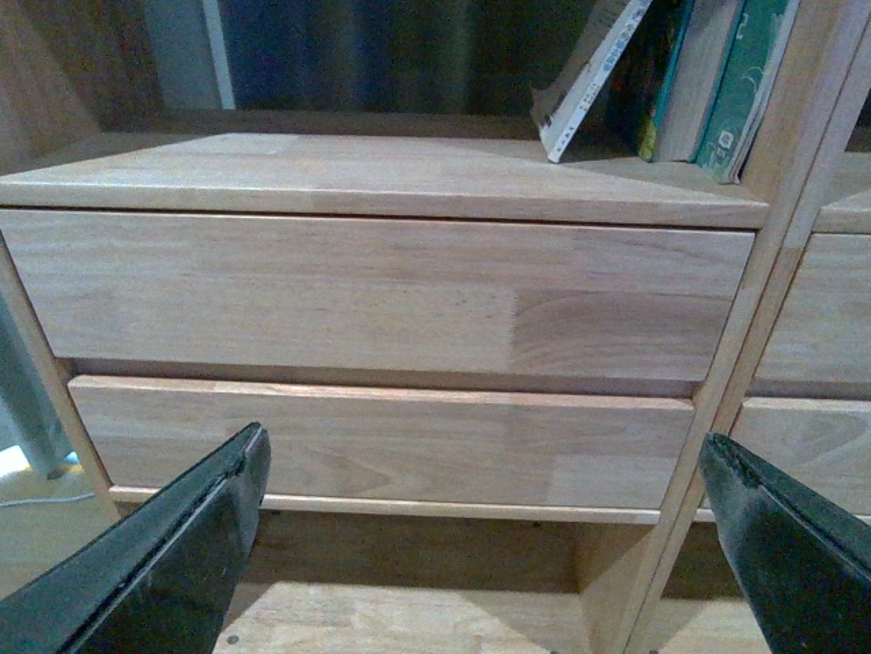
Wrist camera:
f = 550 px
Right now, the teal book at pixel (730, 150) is 405 mm from the gripper tips.
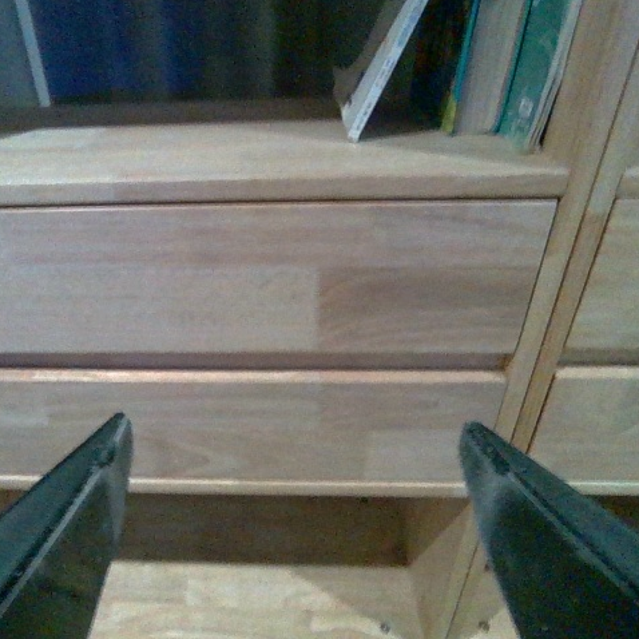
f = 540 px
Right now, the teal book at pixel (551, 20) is 405 mm from the gripper tips.
